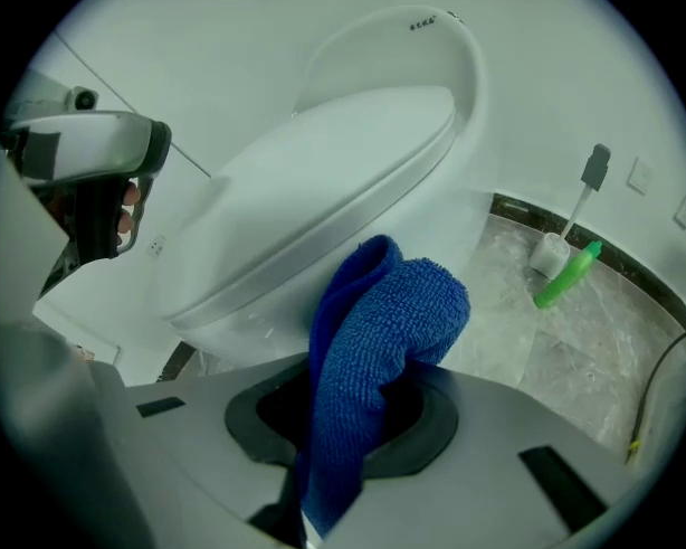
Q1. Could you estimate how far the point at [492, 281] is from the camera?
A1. 42 centimetres

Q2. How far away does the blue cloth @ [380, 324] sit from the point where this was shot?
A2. 7 centimetres

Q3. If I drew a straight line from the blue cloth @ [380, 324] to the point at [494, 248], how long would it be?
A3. 65 centimetres

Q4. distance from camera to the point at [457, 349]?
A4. 37 centimetres

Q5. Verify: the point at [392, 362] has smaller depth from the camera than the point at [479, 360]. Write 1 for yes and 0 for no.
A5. 1

